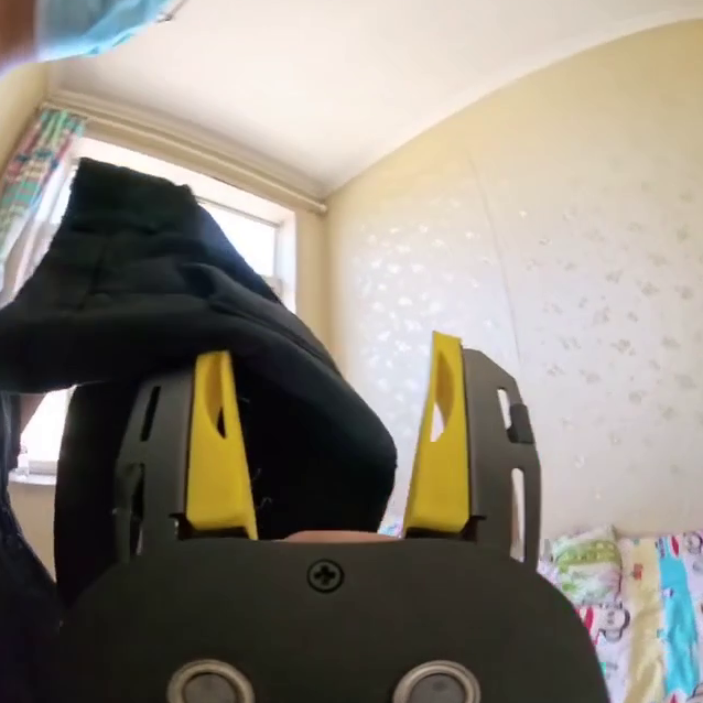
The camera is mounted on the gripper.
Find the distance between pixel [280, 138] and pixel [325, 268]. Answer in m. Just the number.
1.18
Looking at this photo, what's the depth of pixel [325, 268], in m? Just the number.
2.68
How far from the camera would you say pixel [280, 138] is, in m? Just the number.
2.07
